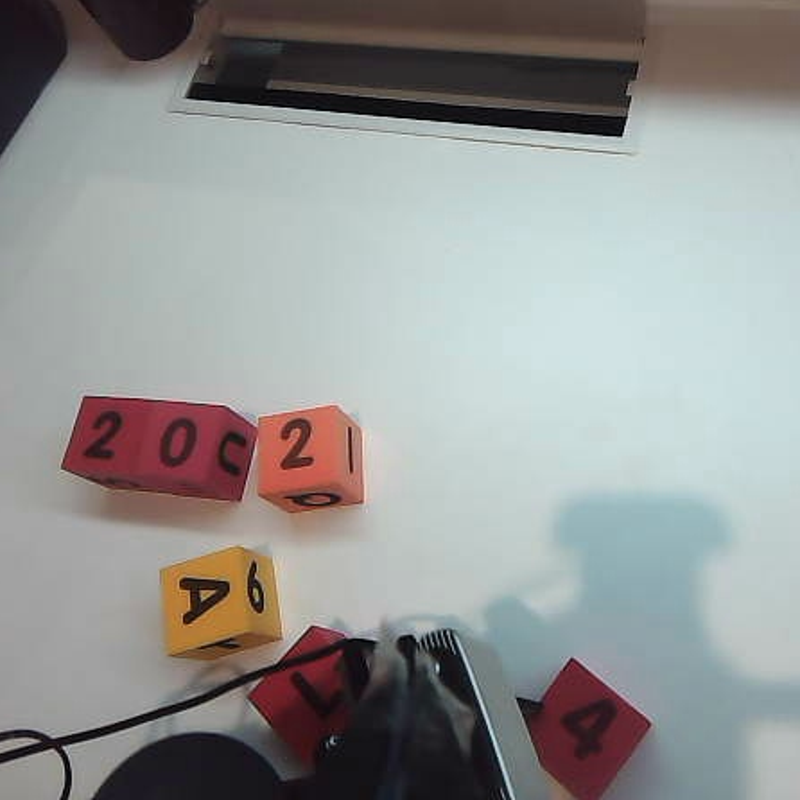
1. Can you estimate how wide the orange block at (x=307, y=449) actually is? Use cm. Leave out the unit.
6
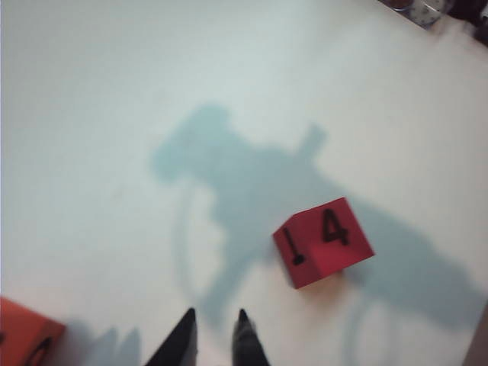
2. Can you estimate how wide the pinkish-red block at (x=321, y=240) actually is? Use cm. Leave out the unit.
7
